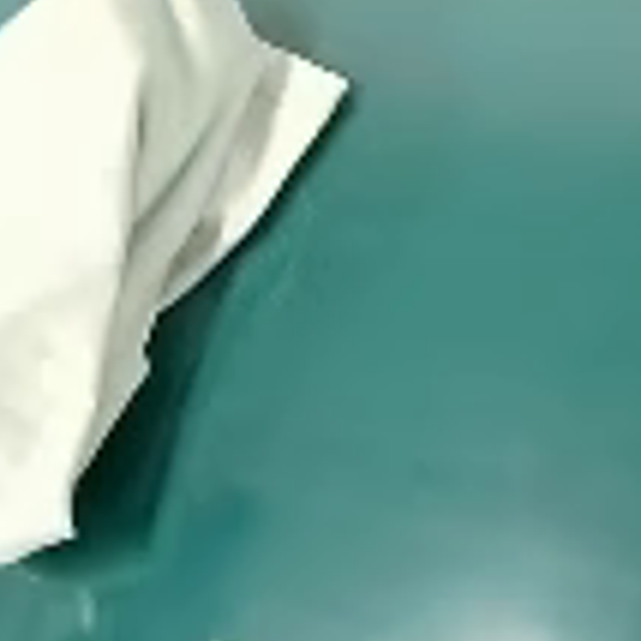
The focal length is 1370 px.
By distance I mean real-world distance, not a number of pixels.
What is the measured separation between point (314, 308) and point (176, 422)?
7.2 cm

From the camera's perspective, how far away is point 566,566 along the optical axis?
1.528ft

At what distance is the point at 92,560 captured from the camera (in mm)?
543

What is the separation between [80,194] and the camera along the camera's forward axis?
49.0 centimetres

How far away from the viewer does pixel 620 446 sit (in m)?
0.475

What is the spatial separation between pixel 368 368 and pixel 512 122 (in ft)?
0.348

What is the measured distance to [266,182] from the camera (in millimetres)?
559

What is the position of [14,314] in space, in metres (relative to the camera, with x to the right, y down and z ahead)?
(-0.110, -0.003, 0.493)

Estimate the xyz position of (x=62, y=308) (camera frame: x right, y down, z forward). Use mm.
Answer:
(-92, -5, 488)

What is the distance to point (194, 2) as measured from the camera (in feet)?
1.732

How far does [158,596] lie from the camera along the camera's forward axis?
524mm

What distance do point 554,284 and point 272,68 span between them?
0.149 m

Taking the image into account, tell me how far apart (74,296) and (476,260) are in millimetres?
149

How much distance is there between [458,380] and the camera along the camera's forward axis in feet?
1.665

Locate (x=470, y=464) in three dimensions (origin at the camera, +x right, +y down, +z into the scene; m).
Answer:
(0.053, 0.051, 0.494)

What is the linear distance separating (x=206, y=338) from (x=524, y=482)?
0.148 meters

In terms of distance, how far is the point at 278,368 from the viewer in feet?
1.775

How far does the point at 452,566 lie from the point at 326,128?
193mm
